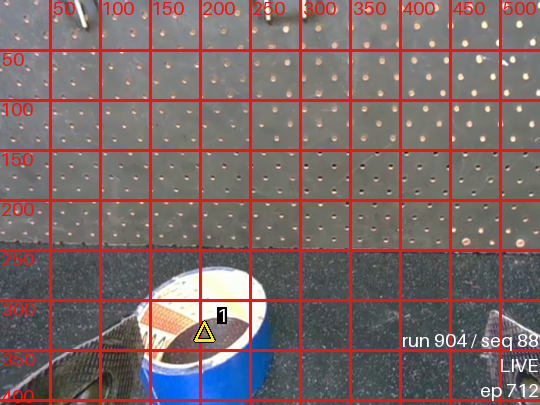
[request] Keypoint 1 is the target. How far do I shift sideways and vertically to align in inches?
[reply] left 3.5 inches, down 6.0 inches
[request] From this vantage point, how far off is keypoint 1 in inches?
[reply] approximately 11.5 inches
